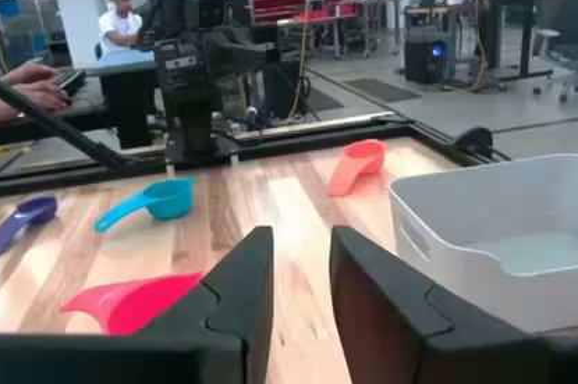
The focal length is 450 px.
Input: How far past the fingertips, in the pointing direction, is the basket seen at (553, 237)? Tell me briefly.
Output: About 29.2cm, forward only.
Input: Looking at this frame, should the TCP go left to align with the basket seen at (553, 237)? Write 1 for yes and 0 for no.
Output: 0
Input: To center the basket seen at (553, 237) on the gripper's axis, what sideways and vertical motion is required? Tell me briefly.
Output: Move the gripper 27.7cm right and 16.0cm down.
